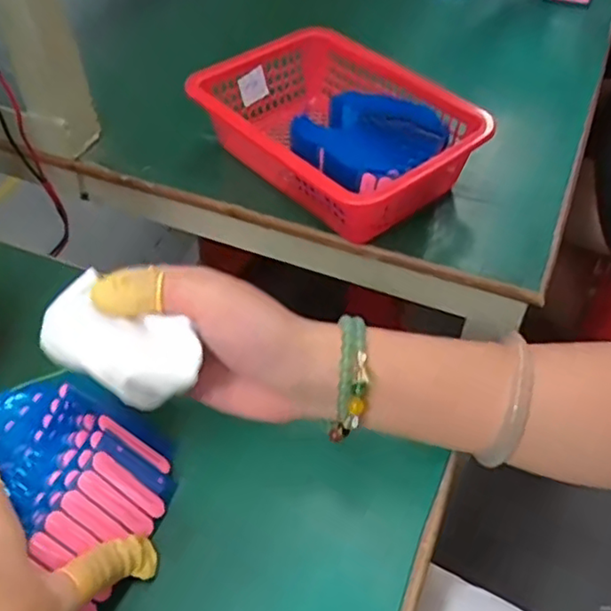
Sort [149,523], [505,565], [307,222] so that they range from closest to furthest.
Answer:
[149,523] → [307,222] → [505,565]

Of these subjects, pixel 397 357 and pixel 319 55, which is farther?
pixel 319 55

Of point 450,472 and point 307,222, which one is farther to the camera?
point 307,222

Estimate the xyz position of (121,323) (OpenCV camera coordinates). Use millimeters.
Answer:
(-90, 9, 309)

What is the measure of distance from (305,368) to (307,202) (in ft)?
0.70

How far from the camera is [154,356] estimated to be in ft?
0.99

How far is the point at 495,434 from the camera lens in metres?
0.33

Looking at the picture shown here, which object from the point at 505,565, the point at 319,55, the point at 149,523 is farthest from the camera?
the point at 505,565

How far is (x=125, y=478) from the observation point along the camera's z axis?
13.26 inches

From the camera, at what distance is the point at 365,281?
51.2cm

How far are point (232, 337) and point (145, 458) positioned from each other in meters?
0.10

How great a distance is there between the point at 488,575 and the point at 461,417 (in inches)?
31.66

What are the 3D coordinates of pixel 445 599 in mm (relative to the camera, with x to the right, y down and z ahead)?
(94, 197, 426)

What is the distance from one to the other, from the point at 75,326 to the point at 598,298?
2.505ft

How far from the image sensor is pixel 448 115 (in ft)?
1.62

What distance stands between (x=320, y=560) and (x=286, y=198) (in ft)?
0.92

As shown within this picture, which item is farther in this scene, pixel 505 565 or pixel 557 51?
pixel 505 565

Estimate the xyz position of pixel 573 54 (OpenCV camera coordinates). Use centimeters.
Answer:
(28.9, -27.1, 67.9)

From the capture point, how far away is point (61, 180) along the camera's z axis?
22.82 inches

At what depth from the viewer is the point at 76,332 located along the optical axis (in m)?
0.30

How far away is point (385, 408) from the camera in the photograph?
32.3 cm

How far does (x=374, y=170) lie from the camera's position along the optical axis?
0.45 metres

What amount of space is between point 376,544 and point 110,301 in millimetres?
196
